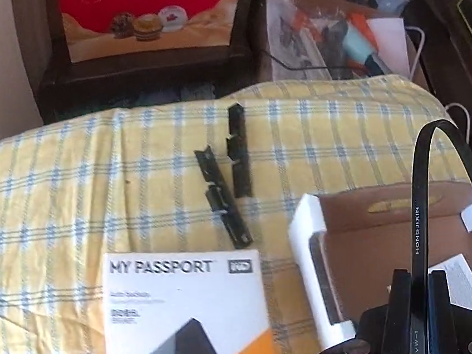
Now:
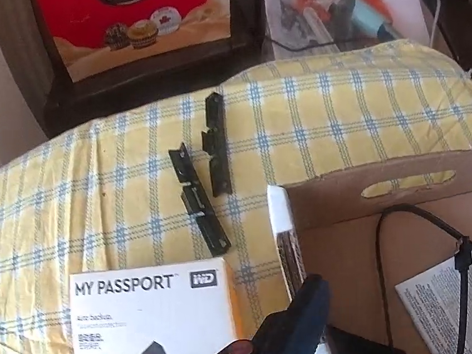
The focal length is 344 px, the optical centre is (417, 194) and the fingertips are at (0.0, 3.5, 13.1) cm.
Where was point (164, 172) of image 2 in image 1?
[189, 169]
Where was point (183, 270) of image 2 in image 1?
[221, 257]
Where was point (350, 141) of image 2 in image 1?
[352, 163]
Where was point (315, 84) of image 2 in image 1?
[325, 109]
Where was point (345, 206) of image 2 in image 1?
[354, 217]
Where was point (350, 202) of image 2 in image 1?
[358, 215]
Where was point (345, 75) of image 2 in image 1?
[351, 105]
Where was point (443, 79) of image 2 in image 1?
[429, 116]
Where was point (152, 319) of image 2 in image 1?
[191, 298]
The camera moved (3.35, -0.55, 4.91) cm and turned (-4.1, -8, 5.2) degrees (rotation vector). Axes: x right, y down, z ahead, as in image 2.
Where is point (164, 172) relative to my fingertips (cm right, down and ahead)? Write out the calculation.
Match in image 1: (189, 169)
Lens distortion: too large to triangulate
Depth: about 19.5 cm
Right of the camera: about -17.9 cm
Down from the camera: about -1.6 cm
Offset = (right, down, depth) - fingertips = (-17.9, -1.6, 19.5) - (0.0, 3.5, 13.1) = (-17.9, -5.1, 6.4) cm
Between the fingers? no
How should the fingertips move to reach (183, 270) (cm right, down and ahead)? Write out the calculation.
Match in image 1: (221, 257)
Lens distortion: too large to triangulate
Depth: about 14.1 cm
Right of the camera: about -11.8 cm
Down from the camera: about 3.8 cm
Offset = (right, down, depth) - fingertips = (-11.8, 3.8, 14.1) - (0.0, 3.5, 13.1) = (-11.8, 0.3, 1.0) cm
Between the fingers? no
